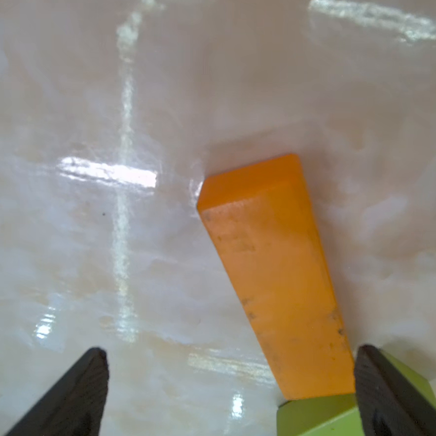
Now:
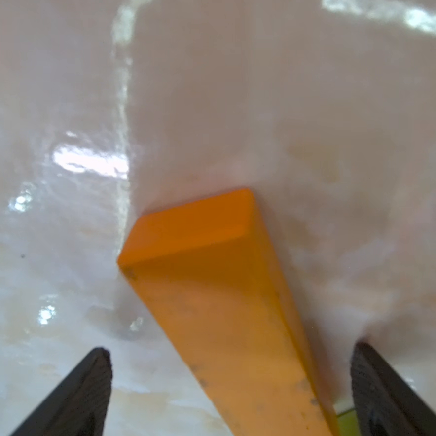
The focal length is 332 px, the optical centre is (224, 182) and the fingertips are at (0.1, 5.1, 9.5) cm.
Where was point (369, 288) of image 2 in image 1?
[387, 239]
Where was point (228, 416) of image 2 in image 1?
[268, 349]
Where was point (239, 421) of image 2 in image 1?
[277, 354]
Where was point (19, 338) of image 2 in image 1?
[87, 291]
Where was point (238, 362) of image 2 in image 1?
[282, 293]
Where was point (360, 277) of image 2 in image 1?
[379, 229]
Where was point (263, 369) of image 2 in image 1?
[300, 302]
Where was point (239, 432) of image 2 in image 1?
[276, 365]
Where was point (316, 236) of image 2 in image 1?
[345, 194]
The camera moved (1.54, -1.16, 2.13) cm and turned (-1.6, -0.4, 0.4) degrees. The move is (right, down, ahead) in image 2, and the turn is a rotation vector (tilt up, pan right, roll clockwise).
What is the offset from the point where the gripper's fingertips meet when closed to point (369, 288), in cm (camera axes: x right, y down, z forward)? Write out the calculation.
Match in image 1: (387, 239)
Lens distortion: small
Corrected for the turn = (387, 239) rotated by (1.6, 0.4, -0.4) degrees = (390, 229)
Parallax in y = 229 - 288 = -59 px
Pixels from centre = 229 - 182 = 47 px
Depth = (focal length × move down - pixels from centre × move ahead) / parallax = (332 × (-1.16) - 47 × 2.13) / (-59) = (-385.12 - 100.11) / (-59) = -485.23 / (-59) = 8.2 cm
Right of the camera = (x - centre x) × depth / focal length = (369 - 224) × 8.2 / 332 = 3.6 cm
Down from the camera = (y - centre y) × depth / focal length = (288 - 182) × 8.2 / 332 = 2.6 cm
Offset = (right, down, depth) - fingertips = (3.6, 2.6, 8.2) - (0.1, 5.1, 9.5) = (3.5, -2.5, -1.3) cm
Is that point where the fingertips would close? no
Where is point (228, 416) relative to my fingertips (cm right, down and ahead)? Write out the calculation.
Match in image 1: (268, 349)
Lens distortion: small
Corrected for the turn = (268, 349) rotated by (1.6, 0.4, -0.4) degrees = (271, 337)
Parallax in y = 337 - 416 = -79 px
Pixels from centre = 337 - 182 = 155 px
Depth = (focal length × move down - pixels from centre × move ahead) / parallax = (332 × (-1.16) - 155 × 2.13) / (-79) = (-385.12 - 330.15) / (-79) = -715.27 / (-79) = 9.1 cm
Right of the camera ≈ 0.1 cm
Down from the camera ≈ 6.0 cm
Offset = (right, down, depth) - fingertips = (0.1, 6.0, 9.1) - (0.1, 5.1, 9.5) = (0.0, 0.9, -0.4) cm
Is that point where the fingertips would close? yes
